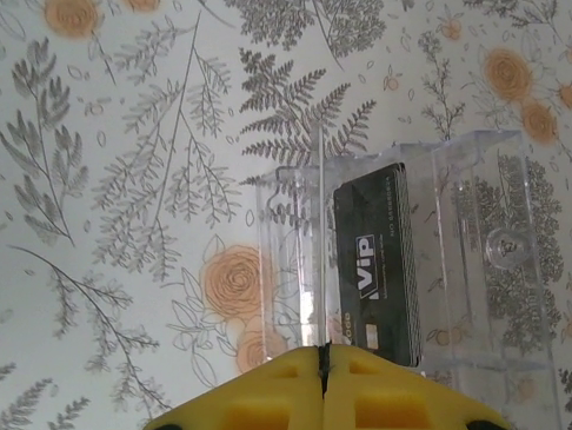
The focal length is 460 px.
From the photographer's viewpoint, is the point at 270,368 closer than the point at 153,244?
Yes

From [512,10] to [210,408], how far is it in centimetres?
36.2

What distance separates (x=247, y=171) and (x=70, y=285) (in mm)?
109

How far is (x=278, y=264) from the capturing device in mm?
262

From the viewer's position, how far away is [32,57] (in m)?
0.25

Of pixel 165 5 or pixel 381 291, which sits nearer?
pixel 381 291

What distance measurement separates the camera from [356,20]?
11.62 inches

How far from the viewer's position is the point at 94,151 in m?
0.25

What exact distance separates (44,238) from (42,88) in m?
0.08

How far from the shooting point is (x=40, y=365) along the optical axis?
0.758 feet

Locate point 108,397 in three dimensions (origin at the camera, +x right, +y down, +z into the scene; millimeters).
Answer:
(-87, 90, 235)

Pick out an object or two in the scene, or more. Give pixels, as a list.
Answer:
- clear plastic box (490,255)

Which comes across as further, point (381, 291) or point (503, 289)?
point (503, 289)

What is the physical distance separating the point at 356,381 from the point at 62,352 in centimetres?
20.3

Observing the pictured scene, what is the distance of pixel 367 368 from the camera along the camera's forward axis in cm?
8.0

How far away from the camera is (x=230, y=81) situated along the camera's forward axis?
27.1 centimetres

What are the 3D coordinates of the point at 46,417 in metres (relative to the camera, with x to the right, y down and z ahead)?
(-0.113, 0.096, 0.229)

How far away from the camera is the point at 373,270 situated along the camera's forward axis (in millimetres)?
213
